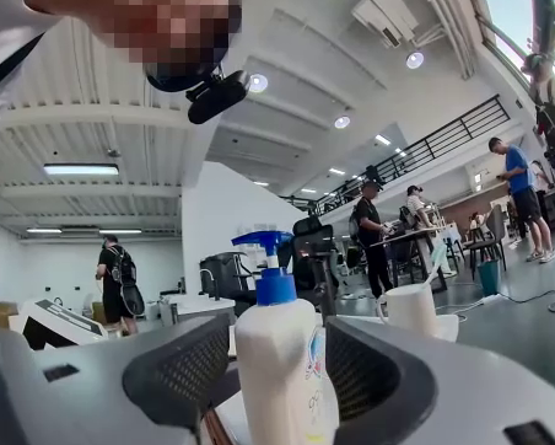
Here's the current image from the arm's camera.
- the spot at pixel (x=168, y=309) or the spot at pixel (x=181, y=166) nearer to camera
- The spot at pixel (x=168, y=309).
- I want to know how far the spot at pixel (x=199, y=278) is from the camera.
- Approximately 9.4 ft.
- The spot at pixel (x=204, y=261) closer than the spot at pixel (x=143, y=84)? Yes or no?
- No.
- For this photo, is the spot at pixel (x=113, y=116) or the spot at pixel (x=204, y=280) closer to the camera?
- The spot at pixel (x=113, y=116).
- How far is the spot at pixel (x=143, y=84) to the spot at pixel (x=168, y=309)?
- Approximately 9.7 ft.
